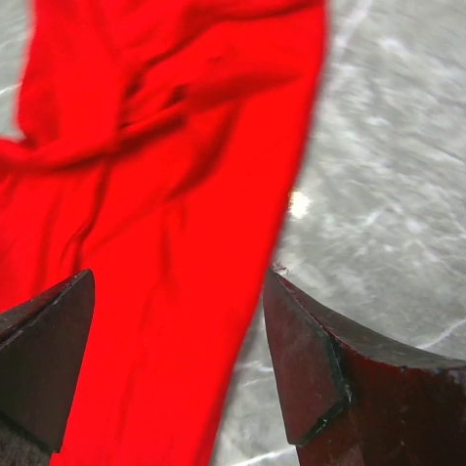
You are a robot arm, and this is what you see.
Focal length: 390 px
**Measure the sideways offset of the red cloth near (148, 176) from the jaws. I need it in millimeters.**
27 millimeters to the left

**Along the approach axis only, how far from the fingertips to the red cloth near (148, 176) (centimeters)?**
About 13.6 centimeters

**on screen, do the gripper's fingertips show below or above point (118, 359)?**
Above

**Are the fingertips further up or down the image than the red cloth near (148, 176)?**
Down

